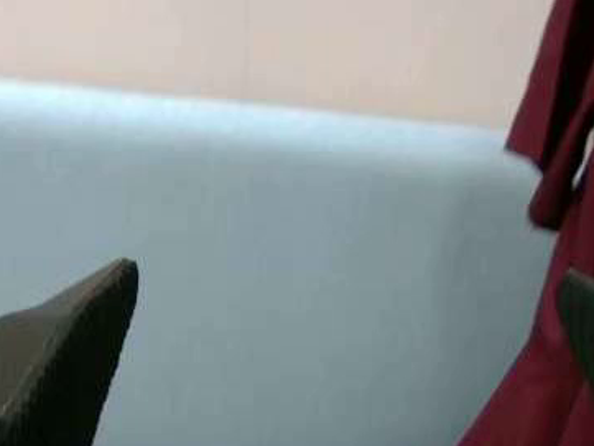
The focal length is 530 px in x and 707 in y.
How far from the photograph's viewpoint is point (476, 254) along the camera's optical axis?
2.461 feet

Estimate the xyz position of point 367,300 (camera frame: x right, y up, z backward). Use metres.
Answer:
(0.100, -0.082, -0.744)

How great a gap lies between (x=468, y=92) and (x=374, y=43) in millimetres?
160

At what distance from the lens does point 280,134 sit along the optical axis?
0.714 meters

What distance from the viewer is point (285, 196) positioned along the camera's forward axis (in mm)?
710

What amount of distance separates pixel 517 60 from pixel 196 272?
21.34 inches

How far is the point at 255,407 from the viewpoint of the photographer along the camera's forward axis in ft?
2.474

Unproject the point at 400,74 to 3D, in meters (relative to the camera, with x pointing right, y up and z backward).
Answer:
(0.157, 0.166, -0.818)

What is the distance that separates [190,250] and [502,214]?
43.2cm

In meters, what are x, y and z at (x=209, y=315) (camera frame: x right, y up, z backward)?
(-0.118, -0.095, -0.724)

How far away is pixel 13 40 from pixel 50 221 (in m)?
0.212

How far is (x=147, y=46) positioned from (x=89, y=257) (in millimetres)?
240

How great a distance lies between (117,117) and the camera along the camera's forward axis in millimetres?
688

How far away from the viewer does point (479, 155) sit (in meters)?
0.753

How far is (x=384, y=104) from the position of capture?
82.5 cm

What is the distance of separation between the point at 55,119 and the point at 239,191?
237 millimetres

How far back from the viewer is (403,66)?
32.14 inches

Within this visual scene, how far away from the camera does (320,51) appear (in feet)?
2.620
